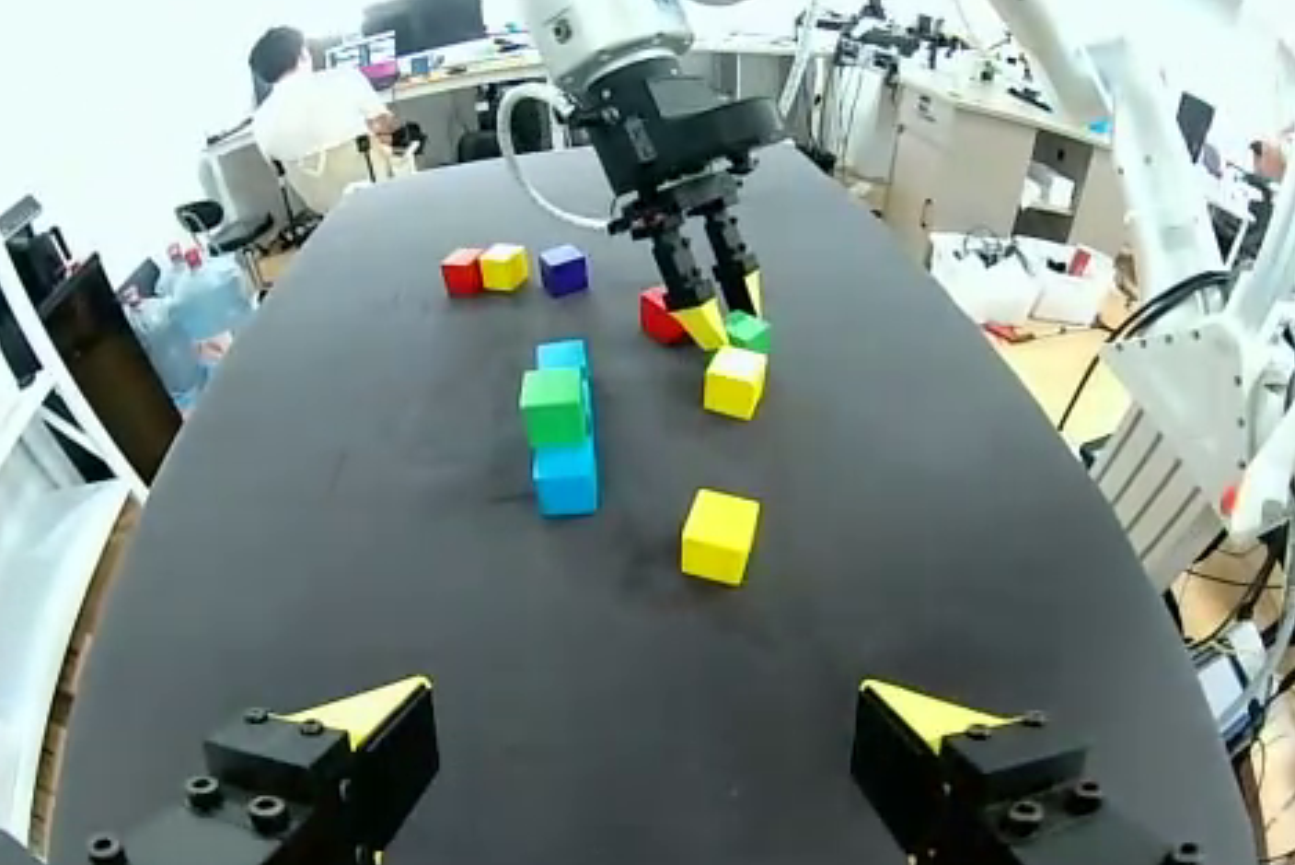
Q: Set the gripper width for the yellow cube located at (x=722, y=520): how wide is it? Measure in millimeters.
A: Around 33 millimeters
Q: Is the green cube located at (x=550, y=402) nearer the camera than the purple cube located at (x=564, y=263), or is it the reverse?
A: The green cube
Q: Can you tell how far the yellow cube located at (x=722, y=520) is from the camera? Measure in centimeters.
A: Around 27.0 centimeters
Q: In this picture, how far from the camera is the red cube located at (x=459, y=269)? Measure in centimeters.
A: Around 46.3 centimeters
